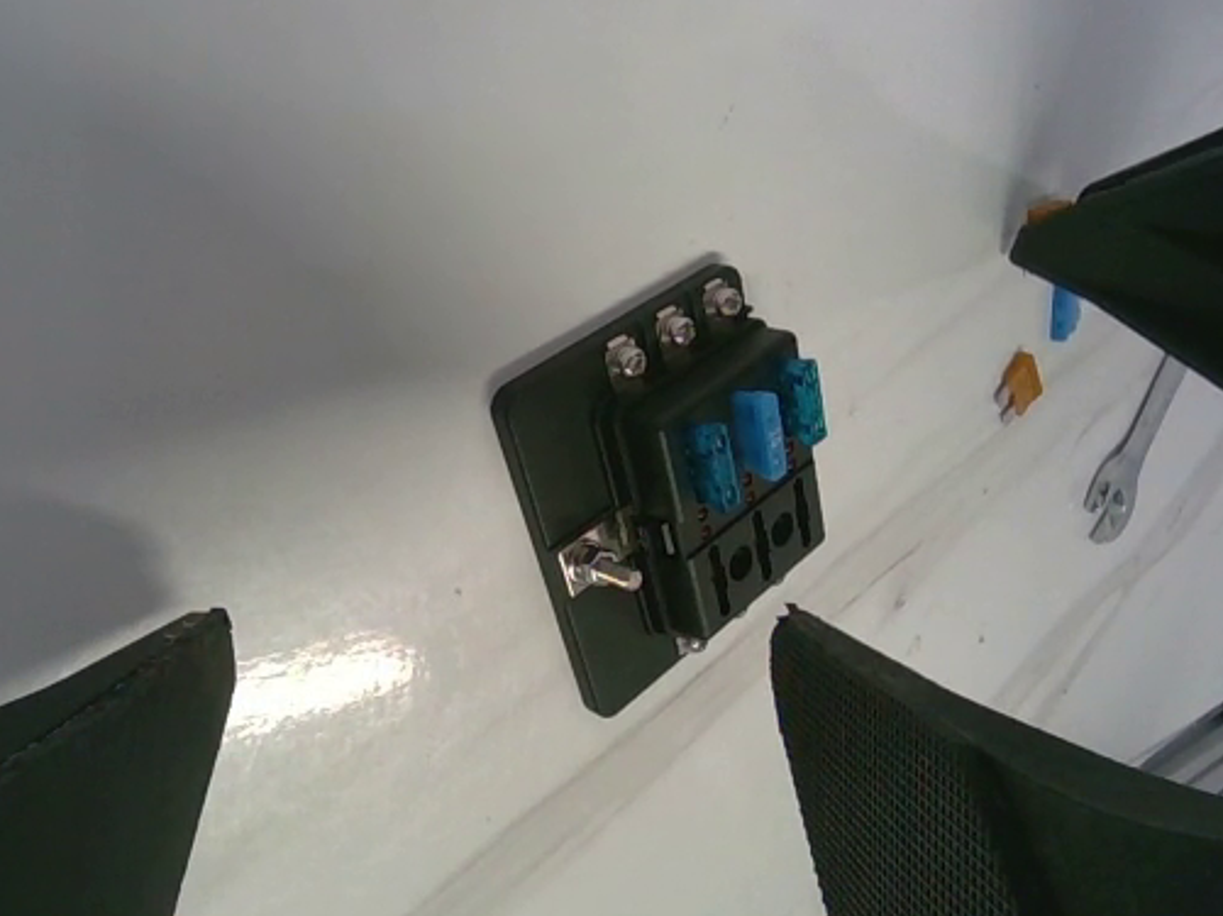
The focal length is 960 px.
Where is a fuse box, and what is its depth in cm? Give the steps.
Position in the image: (684, 492)
Endpoints: (536, 556), (822, 397)
Span in the image = sqrt((822 - 536)**2 + (556 - 397)**2) = 327 px
Real span ~ 7.1 cm
Distance from the camera = focal length * real span / span in the image = 960 * 7.1 / 327 = 20.8 cm
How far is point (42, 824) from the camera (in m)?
0.09
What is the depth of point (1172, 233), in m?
0.25
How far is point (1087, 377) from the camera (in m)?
0.35
